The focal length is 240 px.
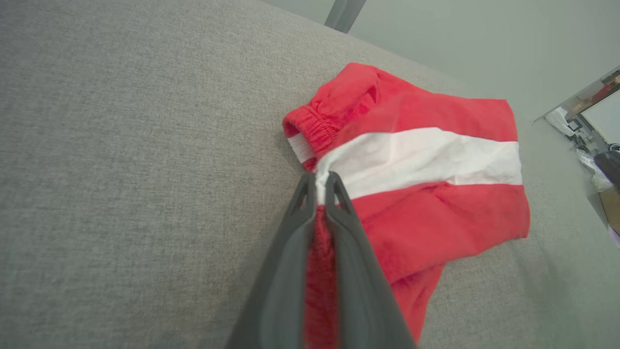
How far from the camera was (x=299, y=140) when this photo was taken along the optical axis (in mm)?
165

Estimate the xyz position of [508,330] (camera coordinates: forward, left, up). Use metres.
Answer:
(0.179, -0.158, -0.132)

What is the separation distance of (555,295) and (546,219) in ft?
0.345

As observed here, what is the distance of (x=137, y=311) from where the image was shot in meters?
0.098

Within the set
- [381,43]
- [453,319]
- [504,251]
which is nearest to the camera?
[453,319]

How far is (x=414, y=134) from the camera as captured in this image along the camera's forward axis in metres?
0.150

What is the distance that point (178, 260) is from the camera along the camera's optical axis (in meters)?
0.112

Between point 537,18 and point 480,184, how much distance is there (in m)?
0.821

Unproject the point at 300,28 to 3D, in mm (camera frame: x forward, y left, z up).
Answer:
(289, 12, 170)

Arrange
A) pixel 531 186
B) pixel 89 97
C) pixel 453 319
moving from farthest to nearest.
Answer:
pixel 531 186 → pixel 453 319 → pixel 89 97

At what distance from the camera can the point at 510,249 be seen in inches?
8.79

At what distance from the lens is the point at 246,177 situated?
0.481 feet

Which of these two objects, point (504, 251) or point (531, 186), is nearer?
point (504, 251)

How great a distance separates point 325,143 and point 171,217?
0.094m

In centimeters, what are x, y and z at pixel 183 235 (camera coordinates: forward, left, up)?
(11.8, 6.4, -3.5)

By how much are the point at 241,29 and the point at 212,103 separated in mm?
111

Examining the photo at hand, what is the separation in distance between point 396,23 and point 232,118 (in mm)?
652

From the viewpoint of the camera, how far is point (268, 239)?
0.436 ft

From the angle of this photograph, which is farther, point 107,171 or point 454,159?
point 454,159

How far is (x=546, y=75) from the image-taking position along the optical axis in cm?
79.3

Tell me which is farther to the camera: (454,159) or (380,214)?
(454,159)

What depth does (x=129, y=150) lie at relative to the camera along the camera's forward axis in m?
0.126
